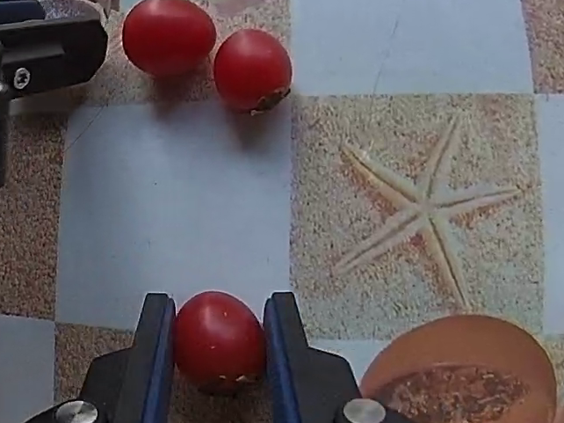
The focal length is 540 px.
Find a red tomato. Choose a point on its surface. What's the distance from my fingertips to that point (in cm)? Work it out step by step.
Where the fingertips would meet: at (220, 325), depth ≈ 12.9 cm
Red tomato: at (168, 33), depth ≈ 12.9 cm
Ahead = object depth - fingertip depth = 12.9 - 12.9 = 0.0 cm
Right of the fingertips ≈ -1.3 cm
Down from the fingertips ≈ -7.1 cm
Distance = √(ahead² + right² + down²) = √(0.0² + (-1.3)² + (-7.1)²) = 7.2 cm
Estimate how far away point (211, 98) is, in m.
0.144
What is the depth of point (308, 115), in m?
0.137
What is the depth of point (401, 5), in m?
0.135
